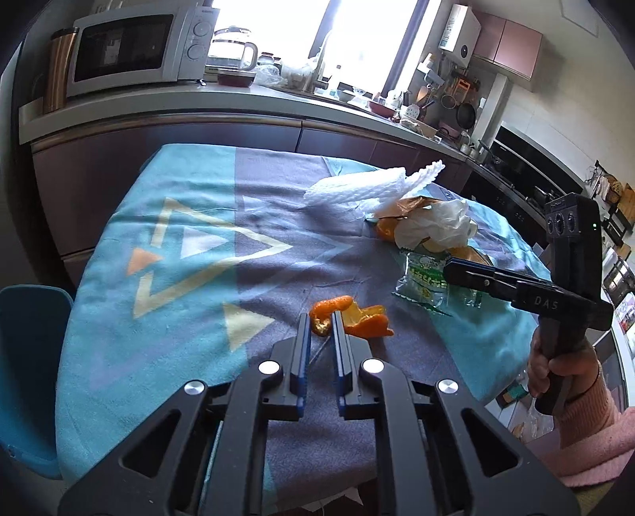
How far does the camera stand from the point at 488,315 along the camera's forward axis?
24.4 cm

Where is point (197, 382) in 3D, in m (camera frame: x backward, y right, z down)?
(-0.068, -0.042, 0.043)

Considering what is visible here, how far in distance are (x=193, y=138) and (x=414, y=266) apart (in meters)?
0.52

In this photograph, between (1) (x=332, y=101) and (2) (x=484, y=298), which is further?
(1) (x=332, y=101)

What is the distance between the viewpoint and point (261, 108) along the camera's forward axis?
19.94 inches

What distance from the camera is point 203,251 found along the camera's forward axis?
18.6cm

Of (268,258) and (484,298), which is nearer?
(268,258)

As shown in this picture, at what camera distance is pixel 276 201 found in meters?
0.28

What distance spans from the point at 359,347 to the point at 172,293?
0.13 m

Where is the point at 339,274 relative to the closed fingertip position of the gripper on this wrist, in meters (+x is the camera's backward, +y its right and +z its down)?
(-0.088, 0.018, -0.019)

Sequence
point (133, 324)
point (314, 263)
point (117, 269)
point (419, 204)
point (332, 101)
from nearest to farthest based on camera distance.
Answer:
point (133, 324) < point (117, 269) < point (314, 263) < point (419, 204) < point (332, 101)

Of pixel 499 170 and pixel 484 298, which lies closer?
pixel 484 298

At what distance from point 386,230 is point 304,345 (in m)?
0.20

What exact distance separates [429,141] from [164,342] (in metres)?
1.26

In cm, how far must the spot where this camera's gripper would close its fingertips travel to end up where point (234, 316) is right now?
6.3

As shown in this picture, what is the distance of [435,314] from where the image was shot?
21.9 cm

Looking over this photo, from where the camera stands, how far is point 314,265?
21.6 cm

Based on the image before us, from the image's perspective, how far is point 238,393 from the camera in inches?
2.57

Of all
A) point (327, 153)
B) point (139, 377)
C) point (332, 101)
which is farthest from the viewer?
point (332, 101)

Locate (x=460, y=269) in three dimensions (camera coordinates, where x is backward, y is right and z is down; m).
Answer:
(-0.180, 0.118, 0.010)

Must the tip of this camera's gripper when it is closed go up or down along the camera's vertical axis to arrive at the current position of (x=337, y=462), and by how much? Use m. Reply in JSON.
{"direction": "down", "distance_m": 0.080}

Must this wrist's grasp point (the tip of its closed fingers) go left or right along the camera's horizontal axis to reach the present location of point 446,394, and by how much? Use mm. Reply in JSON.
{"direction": "right", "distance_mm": 42}

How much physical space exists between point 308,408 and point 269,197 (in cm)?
23.3

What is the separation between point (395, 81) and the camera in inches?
56.33

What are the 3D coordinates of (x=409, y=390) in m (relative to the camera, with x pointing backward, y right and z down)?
(-0.067, 0.029, 0.043)

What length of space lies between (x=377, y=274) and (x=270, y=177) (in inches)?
7.91

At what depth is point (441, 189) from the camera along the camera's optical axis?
0.56m
